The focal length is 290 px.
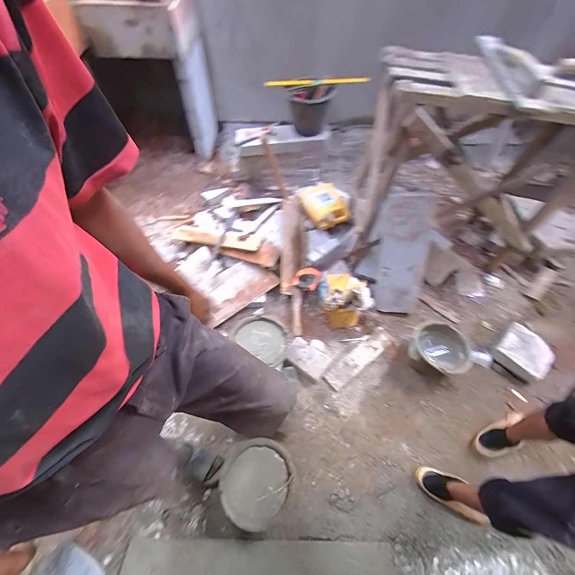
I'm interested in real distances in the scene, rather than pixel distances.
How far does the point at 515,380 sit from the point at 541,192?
3.218 ft

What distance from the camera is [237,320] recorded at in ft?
5.103

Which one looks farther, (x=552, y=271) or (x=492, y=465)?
(x=552, y=271)

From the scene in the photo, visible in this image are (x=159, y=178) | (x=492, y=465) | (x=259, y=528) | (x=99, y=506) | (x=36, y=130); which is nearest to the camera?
(x=36, y=130)

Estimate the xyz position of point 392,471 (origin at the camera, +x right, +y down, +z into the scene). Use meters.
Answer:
(0.438, 0.766, 1.206)

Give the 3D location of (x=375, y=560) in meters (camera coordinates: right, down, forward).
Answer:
(0.314, 0.970, 1.028)

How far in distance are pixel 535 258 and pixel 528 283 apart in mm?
166

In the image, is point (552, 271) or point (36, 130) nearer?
point (36, 130)

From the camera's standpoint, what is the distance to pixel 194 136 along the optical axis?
225.5 cm

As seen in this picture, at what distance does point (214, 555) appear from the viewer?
1022 mm

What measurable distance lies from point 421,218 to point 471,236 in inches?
35.98

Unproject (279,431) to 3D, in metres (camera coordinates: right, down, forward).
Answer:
(-0.036, 0.636, 1.282)

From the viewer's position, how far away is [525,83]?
102.4 centimetres

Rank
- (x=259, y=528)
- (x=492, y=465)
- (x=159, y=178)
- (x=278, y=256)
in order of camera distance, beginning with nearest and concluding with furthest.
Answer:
1. (x=259, y=528)
2. (x=492, y=465)
3. (x=278, y=256)
4. (x=159, y=178)

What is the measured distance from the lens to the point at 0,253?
0.639 feet

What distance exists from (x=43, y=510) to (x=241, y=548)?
891 millimetres

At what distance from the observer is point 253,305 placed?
1601mm

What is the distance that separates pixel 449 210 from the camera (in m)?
1.994

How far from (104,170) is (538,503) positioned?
3.752 feet

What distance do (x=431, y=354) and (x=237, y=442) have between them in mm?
963

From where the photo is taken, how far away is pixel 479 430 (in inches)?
50.09

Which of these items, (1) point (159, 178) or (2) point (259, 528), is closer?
(2) point (259, 528)

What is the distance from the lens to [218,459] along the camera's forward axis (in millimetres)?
1199
